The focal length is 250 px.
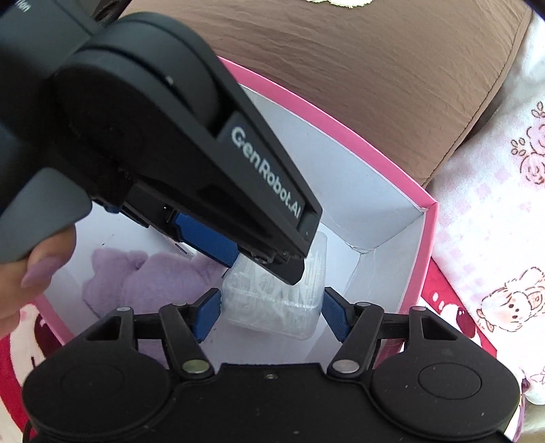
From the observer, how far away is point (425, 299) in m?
0.24

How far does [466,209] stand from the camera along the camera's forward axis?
0.664ft

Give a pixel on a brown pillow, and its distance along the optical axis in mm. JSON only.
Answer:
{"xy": [375, 68], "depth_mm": 155}

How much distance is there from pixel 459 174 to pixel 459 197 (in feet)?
0.08

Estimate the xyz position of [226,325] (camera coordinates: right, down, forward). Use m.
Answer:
(-0.034, 0.070, 0.189)

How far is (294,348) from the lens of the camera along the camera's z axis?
19.4 centimetres

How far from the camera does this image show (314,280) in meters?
0.13

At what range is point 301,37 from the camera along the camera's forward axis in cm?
16.1

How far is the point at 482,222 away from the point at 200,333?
0.891ft

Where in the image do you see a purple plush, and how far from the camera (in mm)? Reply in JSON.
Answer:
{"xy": [150, 279], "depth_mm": 156}

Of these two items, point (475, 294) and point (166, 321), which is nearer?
point (166, 321)

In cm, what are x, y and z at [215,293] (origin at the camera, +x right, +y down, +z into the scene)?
(-2.6, 2.8, 12.1)

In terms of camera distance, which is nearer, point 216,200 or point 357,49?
point 216,200

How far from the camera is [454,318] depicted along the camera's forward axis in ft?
0.79

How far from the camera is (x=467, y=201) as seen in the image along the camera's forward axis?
0.653 ft

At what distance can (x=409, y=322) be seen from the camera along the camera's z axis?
0.257 ft

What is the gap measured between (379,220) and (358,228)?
27 millimetres

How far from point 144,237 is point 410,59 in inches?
10.47

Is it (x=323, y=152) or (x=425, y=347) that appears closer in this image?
(x=425, y=347)
